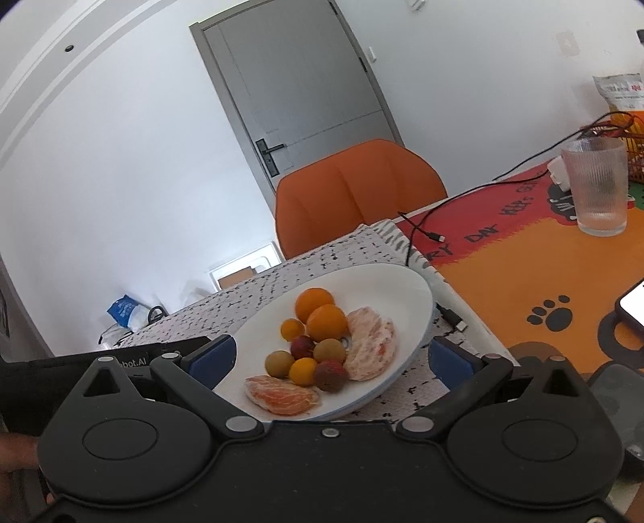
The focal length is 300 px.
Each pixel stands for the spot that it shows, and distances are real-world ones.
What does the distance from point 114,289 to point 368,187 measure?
1973mm

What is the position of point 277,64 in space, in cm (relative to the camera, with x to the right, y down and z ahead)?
(-31.0, -116.7, 143.6)

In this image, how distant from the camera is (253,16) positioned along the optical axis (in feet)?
4.274

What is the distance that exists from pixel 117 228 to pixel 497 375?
2184 mm

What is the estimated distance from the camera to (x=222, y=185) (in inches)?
64.94

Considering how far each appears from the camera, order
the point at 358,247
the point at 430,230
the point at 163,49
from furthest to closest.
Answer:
the point at 163,49 > the point at 358,247 > the point at 430,230

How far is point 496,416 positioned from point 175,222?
194.7 centimetres

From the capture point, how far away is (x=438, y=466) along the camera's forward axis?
0.043m

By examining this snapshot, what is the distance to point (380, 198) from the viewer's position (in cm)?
82.0

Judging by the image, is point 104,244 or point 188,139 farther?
point 104,244

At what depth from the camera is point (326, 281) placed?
0.332 m

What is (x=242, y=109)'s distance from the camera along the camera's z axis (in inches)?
59.22

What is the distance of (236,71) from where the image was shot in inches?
55.89

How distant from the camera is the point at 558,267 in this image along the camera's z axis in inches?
9.14

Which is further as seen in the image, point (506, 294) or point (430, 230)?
point (430, 230)

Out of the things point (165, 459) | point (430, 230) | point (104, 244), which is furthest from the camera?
point (104, 244)

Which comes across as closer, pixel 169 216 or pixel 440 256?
pixel 440 256

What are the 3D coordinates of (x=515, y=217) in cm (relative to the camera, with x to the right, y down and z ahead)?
(26.1, -6.9, 36.3)

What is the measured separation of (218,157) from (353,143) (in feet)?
2.587

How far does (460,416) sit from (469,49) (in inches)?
38.82

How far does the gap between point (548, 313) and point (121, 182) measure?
6.995ft

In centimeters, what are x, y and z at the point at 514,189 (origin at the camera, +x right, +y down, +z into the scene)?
(32.6, -13.6, 44.9)

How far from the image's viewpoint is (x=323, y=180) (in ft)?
2.695
